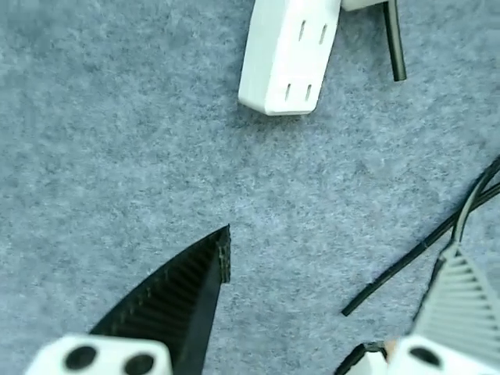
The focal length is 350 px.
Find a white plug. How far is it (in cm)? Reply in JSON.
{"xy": [292, 31], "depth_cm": 12.0}
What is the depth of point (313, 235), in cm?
19.4
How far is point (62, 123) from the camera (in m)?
0.162
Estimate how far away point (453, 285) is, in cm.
9.1
